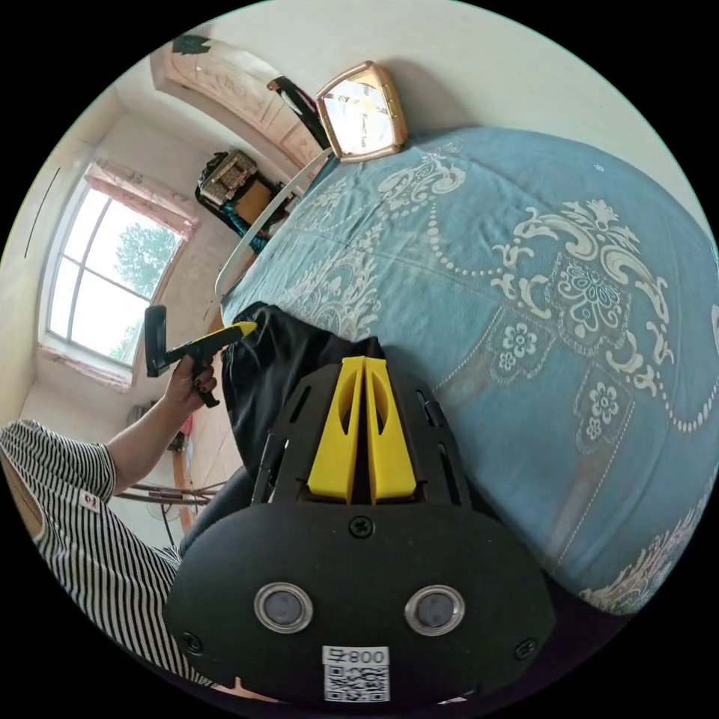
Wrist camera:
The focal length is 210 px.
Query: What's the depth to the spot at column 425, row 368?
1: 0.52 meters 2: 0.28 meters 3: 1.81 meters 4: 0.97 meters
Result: 2
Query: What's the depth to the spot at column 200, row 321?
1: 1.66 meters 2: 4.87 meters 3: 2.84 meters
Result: 3
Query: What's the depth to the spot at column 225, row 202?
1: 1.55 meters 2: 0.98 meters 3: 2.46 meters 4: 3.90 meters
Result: 1
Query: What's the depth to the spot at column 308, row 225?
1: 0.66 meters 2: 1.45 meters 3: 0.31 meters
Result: 1
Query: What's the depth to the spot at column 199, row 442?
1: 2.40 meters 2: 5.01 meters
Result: 1
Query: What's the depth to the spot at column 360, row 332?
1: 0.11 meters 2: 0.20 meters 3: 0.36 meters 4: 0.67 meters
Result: 3
